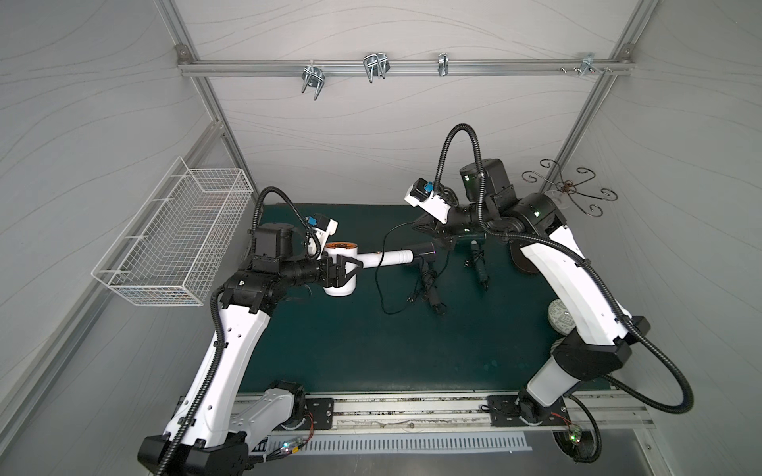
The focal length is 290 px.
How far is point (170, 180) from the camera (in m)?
0.747
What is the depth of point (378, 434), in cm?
72.5
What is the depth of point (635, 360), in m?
0.791
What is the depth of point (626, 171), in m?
0.816
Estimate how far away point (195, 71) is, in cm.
80.4
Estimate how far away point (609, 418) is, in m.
0.742
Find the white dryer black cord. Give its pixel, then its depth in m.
(344, 345), 0.851 m
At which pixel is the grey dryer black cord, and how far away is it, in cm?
(409, 298), 95.5 cm
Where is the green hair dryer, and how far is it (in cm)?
(484, 274), 99.2 cm
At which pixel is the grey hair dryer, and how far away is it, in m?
(428, 273), 0.978 m
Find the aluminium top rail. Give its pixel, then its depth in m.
(625, 67), 0.804 m
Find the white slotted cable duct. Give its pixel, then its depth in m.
(311, 444), 0.710 m
